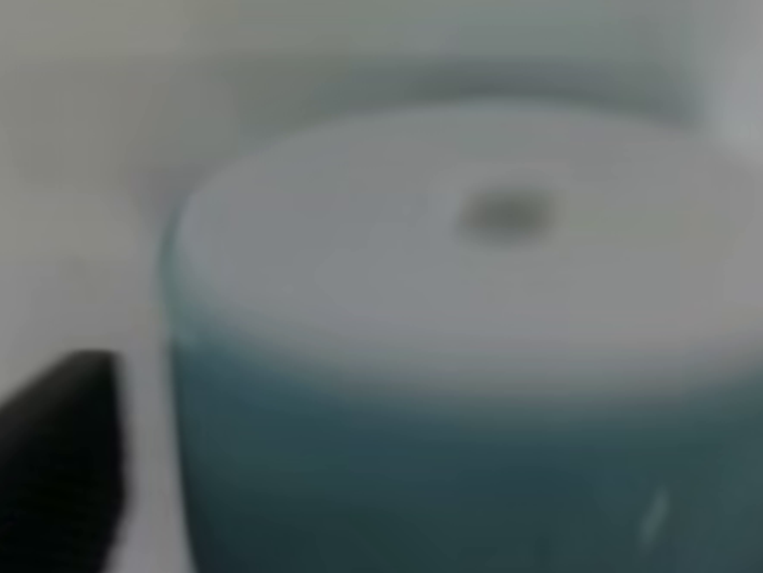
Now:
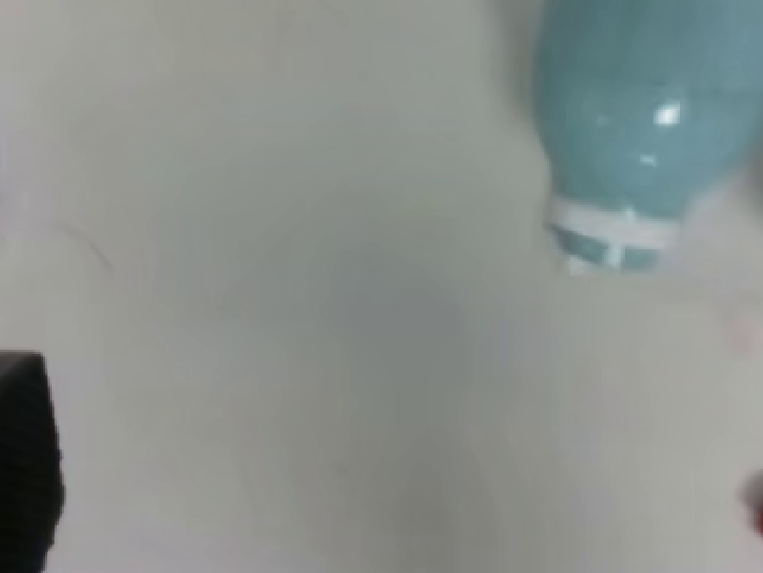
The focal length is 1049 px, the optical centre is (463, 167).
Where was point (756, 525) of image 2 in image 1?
out of view
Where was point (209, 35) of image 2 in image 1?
out of view
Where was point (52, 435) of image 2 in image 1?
on the gripper
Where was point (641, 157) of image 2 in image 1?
out of view
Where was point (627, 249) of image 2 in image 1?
out of view
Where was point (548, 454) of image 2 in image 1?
out of view
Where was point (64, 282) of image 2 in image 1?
out of view
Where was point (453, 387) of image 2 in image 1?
out of view
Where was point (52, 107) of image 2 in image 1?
out of view
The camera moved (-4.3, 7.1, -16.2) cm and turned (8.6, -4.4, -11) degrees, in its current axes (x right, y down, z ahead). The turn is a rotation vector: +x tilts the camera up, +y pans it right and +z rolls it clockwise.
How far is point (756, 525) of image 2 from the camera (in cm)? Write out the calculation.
Match in image 1: out of view, so can't triangulate
Depth by eye ≈ 31.9 cm
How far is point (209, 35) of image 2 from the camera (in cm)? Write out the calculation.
Match in image 1: out of view, so can't triangulate
Depth by eye ≈ 33.3 cm
